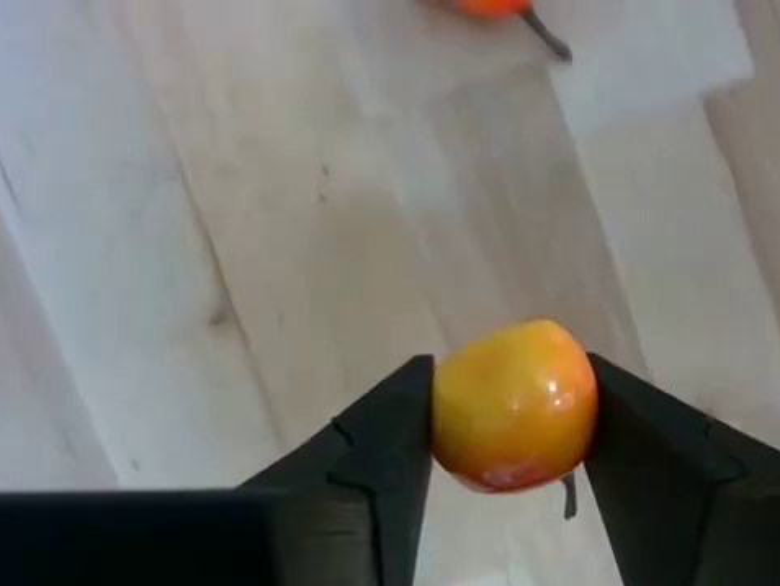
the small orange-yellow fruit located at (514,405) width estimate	27 mm
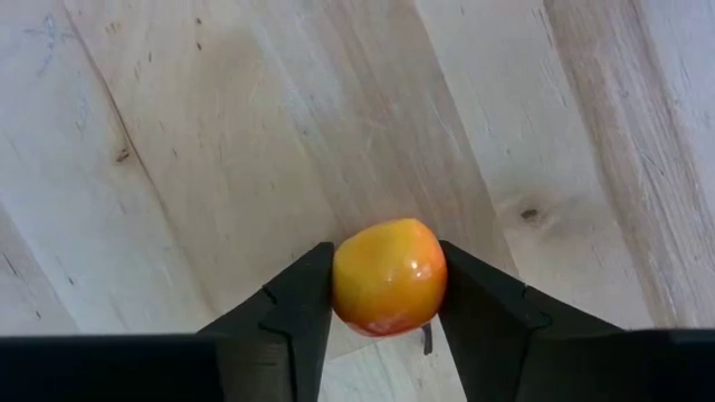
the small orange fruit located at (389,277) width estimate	28 mm
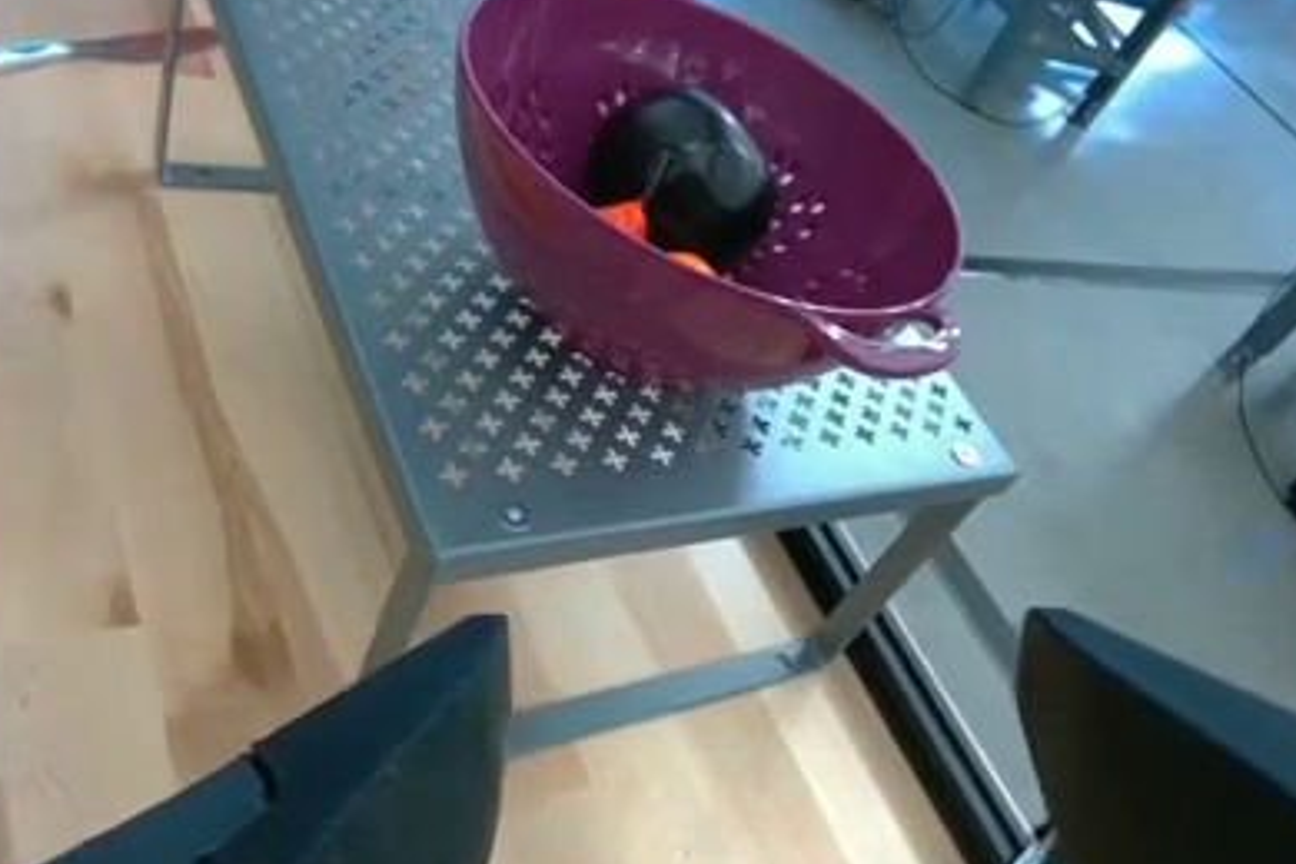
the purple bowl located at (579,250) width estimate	149 mm
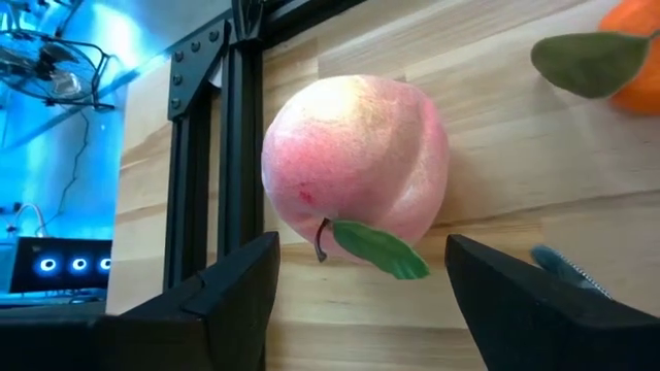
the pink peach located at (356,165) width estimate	69 mm
